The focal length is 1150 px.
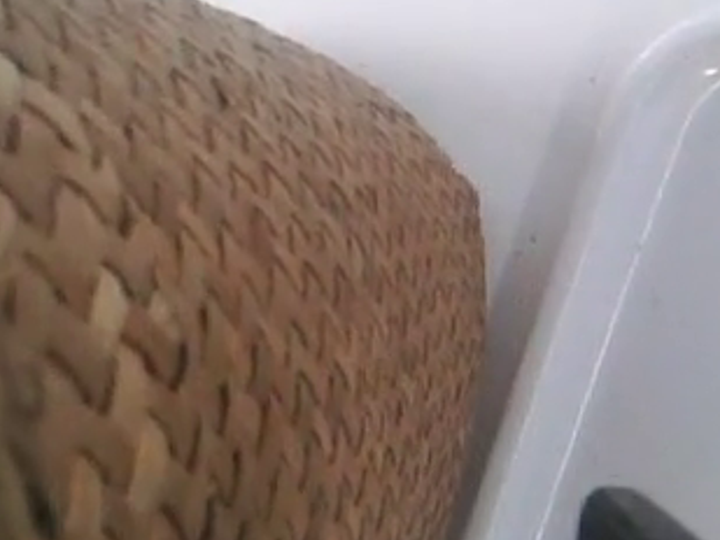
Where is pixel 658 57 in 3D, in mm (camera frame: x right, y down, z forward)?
(70, -50, 280)

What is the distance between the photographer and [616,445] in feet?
0.905

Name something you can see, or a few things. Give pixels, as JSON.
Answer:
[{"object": "basket wall", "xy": [122, 343]}]

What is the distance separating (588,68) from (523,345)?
6.9 cm

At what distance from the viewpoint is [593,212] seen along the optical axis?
0.282m

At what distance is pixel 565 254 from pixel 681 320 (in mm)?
31

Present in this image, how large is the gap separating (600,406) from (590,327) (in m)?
0.019

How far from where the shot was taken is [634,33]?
28.2cm

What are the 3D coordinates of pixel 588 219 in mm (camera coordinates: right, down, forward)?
(55, -12, 282)

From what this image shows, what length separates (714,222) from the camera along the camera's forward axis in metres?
0.273

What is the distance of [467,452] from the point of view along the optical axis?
28.8 centimetres

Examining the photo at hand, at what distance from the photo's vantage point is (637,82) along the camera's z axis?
281mm

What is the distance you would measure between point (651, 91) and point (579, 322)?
0.187ft

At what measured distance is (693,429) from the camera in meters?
0.271

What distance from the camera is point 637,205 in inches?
10.97
